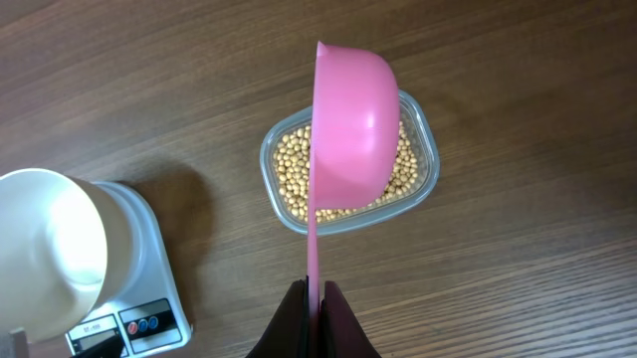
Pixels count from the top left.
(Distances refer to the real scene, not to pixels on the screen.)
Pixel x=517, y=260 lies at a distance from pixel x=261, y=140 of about 12.3 inches.
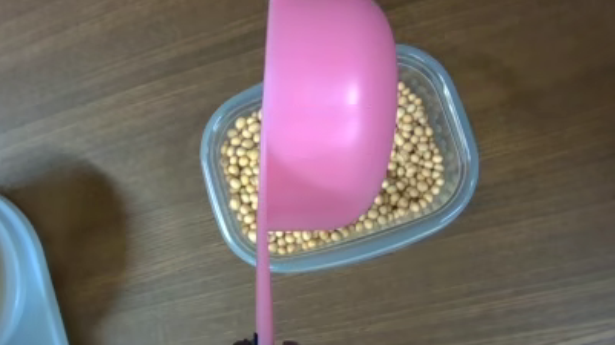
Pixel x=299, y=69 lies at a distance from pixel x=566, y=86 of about 12.7 inches.
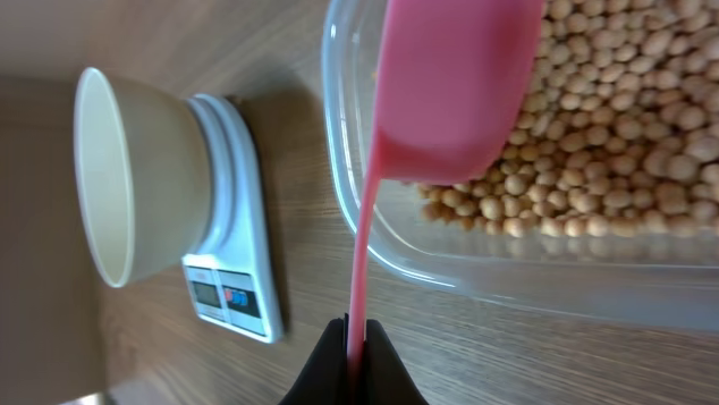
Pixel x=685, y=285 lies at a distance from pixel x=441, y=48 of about 2.9 inches.
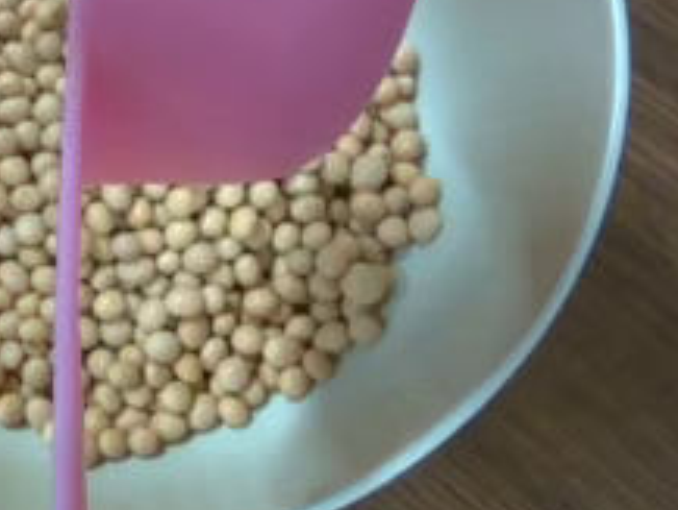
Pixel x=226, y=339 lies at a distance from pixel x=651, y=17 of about 5.8 inches.
